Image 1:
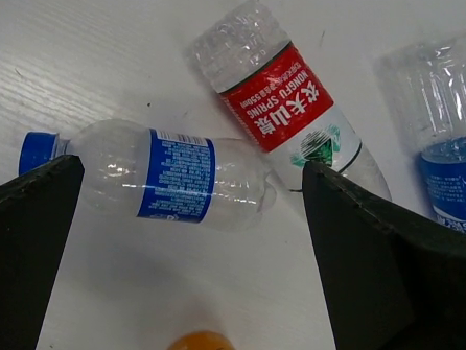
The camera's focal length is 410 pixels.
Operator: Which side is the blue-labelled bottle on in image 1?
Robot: Right.
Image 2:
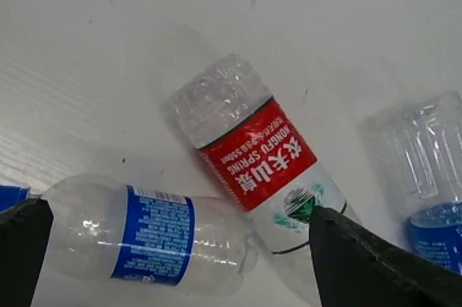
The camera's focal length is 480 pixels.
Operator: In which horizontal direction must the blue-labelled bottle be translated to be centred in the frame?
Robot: Left.
